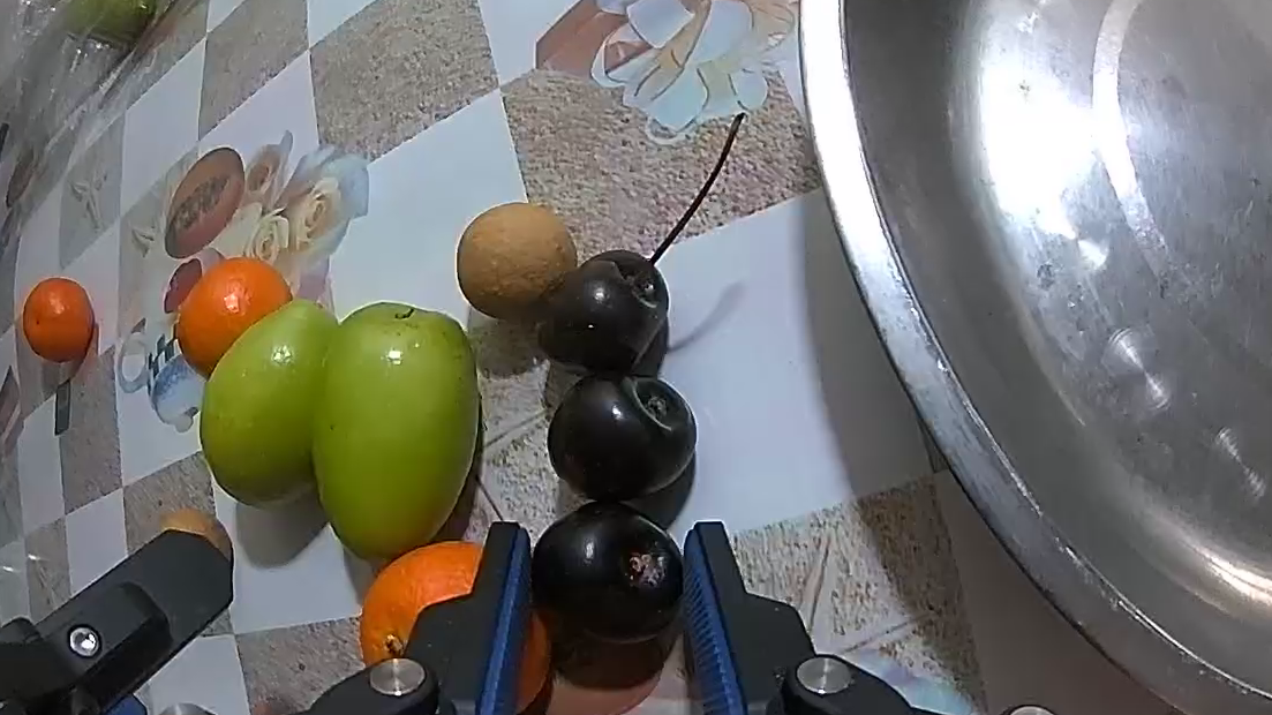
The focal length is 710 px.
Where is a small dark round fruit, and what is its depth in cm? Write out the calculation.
Location: (624, 436)
Opposite edges: (548, 438), (695, 438)
Apparent span = 695 − 548 = 147 px
Physical span ≈ 2.7 cm
Distance from the camera = focal length × physical span / apparent span = 710 × 2.7 / 147 = 13.0 cm
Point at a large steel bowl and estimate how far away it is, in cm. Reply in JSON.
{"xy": [1163, 57], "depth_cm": 10.7}
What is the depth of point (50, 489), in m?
0.262
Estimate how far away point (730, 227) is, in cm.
14.4
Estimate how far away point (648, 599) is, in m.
0.120
